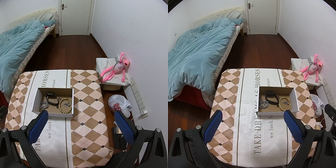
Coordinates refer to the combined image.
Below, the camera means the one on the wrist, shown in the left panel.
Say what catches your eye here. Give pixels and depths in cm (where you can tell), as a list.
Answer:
- pink plush toy (117, 67): 84.2 cm
- white plastic bag (119, 106): 66.2 cm
- chequered cloth (88, 103): 39.2 cm
- black wristband (52, 99): 38.2 cm
- open white cardboard box (35, 100): 30.4 cm
- silver chain (44, 105)

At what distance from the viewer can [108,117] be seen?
0.770 m

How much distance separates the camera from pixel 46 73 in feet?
1.589

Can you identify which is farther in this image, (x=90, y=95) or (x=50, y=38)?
(x=50, y=38)

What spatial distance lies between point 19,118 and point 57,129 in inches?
8.82

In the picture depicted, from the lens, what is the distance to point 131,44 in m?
0.672

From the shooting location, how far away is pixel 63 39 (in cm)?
183.6

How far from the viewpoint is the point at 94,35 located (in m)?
1.845

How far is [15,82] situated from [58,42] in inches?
61.72

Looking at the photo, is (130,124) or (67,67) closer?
(130,124)

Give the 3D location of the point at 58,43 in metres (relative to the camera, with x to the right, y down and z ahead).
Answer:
(-0.596, -0.967, 1.668)

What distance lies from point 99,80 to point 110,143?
2.117 ft

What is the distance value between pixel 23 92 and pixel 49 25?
1.644m

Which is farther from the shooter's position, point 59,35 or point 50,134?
point 59,35

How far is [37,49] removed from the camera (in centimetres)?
148.4

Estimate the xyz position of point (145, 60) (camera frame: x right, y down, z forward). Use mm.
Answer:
(550, -215, 526)

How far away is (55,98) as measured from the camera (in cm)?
38.6

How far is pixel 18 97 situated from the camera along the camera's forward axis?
354 mm
